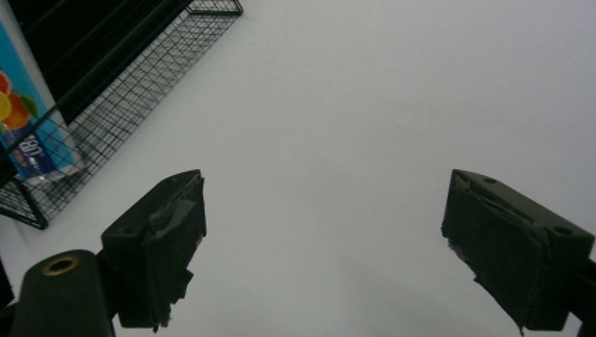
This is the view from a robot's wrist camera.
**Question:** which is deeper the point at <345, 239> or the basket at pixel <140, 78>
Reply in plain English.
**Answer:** In this photo, of the point at <345, 239> and the basket at pixel <140, 78>, the more distant one is the basket at pixel <140, 78>.

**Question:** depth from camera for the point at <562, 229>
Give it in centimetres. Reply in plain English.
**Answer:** The camera sees the point at <562, 229> at a depth of 6.2cm.

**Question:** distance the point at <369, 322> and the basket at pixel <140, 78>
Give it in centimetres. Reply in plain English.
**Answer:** The actual distance between the point at <369, 322> and the basket at pixel <140, 78> is close to 42.6cm.

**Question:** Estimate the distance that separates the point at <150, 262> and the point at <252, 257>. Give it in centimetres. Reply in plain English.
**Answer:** The 3D distance between the point at <150, 262> and the point at <252, 257> comes to 16.2cm.

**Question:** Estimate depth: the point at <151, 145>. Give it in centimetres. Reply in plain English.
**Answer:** The estimated depth of the point at <151, 145> from the camera is 33.8cm.

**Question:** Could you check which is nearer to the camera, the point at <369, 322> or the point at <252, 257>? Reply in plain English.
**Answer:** Between the point at <369, 322> and the point at <252, 257>, the one closer to the camera is the point at <369, 322>.

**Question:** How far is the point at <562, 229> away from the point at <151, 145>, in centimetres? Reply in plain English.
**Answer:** The segment joining the point at <562, 229> and the point at <151, 145> has a length of 35.2cm.

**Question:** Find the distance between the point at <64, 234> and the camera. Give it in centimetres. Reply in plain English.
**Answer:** The point at <64, 234> lies at roughly 31.3cm from the camera.

